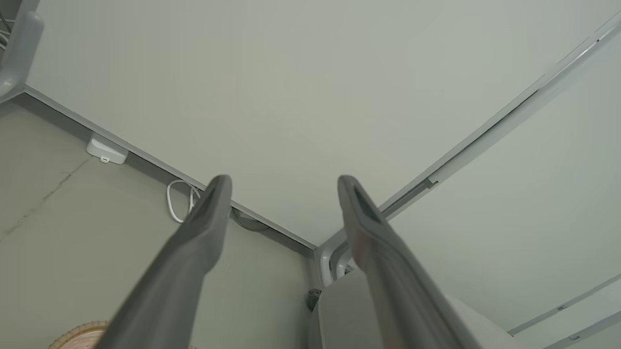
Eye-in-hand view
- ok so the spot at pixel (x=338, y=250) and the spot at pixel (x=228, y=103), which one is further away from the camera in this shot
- the spot at pixel (x=338, y=250)
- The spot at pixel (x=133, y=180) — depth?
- about 73.7 cm
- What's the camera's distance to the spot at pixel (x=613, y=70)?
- about 70.1 cm
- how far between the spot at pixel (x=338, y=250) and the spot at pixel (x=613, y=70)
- about 89.9 cm
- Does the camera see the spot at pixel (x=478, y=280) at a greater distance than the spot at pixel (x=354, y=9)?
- yep
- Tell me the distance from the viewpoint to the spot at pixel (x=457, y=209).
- about 95.2 cm
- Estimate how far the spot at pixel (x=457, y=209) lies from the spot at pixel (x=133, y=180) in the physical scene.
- about 97.8 cm
